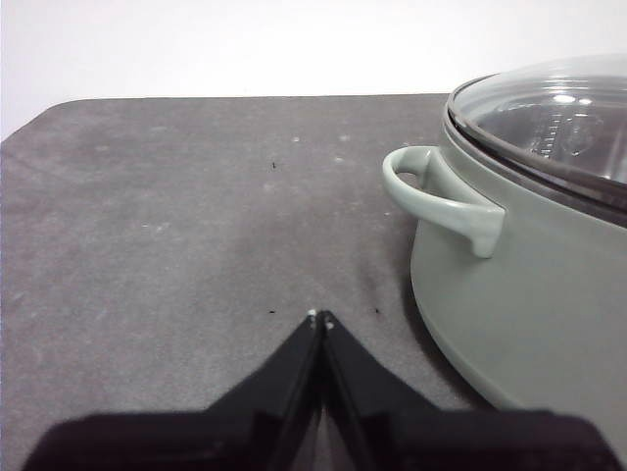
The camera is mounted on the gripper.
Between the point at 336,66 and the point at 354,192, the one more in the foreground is the point at 354,192.
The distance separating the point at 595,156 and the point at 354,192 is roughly 211 mm.
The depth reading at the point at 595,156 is 305 mm.
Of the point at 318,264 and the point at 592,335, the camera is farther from the point at 318,264.
